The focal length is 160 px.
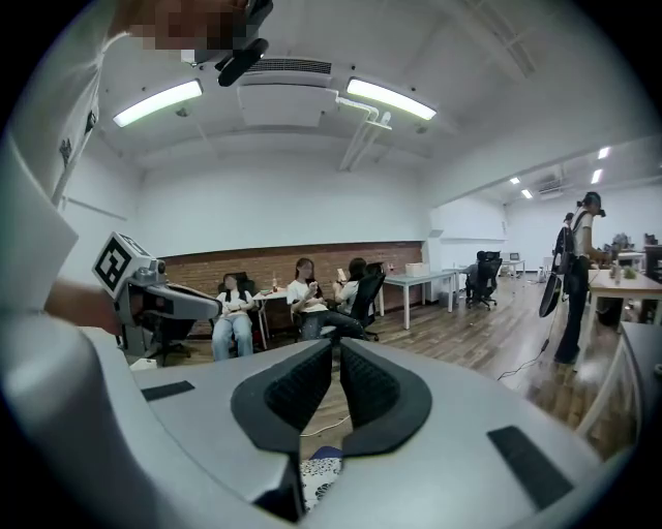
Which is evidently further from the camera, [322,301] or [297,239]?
[297,239]

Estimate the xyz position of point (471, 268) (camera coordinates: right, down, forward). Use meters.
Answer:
(2.676, 0.086, 2.446)

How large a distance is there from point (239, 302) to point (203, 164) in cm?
245.9

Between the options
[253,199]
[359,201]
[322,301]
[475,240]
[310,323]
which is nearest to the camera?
[310,323]

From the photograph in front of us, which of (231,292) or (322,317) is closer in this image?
(322,317)

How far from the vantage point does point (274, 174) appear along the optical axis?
2.330 meters

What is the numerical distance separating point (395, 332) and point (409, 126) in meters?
3.399

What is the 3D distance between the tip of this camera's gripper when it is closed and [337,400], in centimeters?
142.2

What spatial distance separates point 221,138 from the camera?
1.777 m

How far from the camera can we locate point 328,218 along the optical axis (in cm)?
257.4

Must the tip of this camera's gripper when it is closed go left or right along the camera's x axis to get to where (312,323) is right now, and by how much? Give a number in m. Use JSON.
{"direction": "left", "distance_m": 0.185}

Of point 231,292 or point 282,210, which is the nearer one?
point 231,292

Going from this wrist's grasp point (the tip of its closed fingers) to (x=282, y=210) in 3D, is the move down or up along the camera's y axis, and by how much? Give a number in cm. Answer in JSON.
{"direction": "up", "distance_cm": 91.5}

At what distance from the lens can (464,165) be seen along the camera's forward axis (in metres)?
2.019

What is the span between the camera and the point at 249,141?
199.2 centimetres

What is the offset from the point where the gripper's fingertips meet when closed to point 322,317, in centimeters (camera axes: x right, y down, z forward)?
(-10.2, 50.5, 145.4)

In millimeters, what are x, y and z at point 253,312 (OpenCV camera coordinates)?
(-1058, 657, 1921)

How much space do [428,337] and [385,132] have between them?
3.321 metres

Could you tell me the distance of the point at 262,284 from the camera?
7.882ft

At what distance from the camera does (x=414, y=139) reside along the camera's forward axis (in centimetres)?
229.9

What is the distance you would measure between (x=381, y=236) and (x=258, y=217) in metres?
2.171

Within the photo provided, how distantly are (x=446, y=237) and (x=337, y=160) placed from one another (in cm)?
305.3

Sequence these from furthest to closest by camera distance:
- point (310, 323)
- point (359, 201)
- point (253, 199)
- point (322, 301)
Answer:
point (359, 201) → point (253, 199) → point (322, 301) → point (310, 323)

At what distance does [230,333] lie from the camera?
4.615ft

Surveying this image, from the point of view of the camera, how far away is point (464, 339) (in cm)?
155.9

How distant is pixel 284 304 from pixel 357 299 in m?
1.324

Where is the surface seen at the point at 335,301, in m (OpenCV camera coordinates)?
(0.035, 0.461, 1.883)
